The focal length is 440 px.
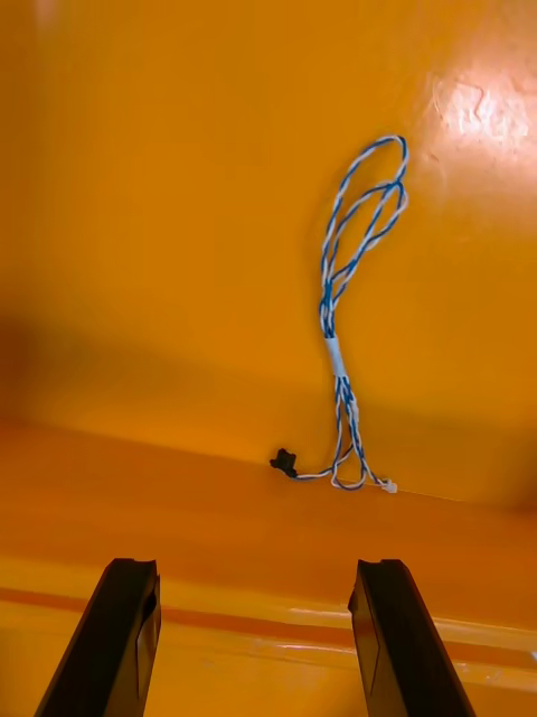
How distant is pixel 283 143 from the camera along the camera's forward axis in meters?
0.149

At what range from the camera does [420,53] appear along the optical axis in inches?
5.45

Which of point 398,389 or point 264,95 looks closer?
point 264,95

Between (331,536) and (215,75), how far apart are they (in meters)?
0.182

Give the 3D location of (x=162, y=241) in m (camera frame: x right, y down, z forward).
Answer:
(-0.036, -0.043, 0.163)

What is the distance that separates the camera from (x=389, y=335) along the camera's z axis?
18.6 cm

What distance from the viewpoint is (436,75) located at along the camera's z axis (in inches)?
5.57

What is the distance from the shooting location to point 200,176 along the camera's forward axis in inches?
6.04

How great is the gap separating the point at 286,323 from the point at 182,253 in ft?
0.162

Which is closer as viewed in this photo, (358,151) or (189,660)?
(358,151)

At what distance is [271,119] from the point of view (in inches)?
5.74

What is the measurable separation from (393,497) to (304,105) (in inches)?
7.11

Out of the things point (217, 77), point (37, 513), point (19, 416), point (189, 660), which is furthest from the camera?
point (189, 660)

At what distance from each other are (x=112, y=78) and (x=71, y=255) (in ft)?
0.202

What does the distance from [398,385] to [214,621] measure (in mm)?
122

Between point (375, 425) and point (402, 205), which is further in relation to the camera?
point (375, 425)

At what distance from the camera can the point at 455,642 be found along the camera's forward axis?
0.166 metres

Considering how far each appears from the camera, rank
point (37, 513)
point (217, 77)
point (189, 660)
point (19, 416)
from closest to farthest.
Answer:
1. point (217, 77)
2. point (37, 513)
3. point (19, 416)
4. point (189, 660)

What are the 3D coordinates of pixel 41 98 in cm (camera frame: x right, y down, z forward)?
(-7.0, -8.3, 14.0)

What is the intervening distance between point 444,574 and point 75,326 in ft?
0.607

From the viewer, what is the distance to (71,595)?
15.7 centimetres

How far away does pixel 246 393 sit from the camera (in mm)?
197

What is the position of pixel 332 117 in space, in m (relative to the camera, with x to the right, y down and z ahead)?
(0.025, -0.080, 0.146)
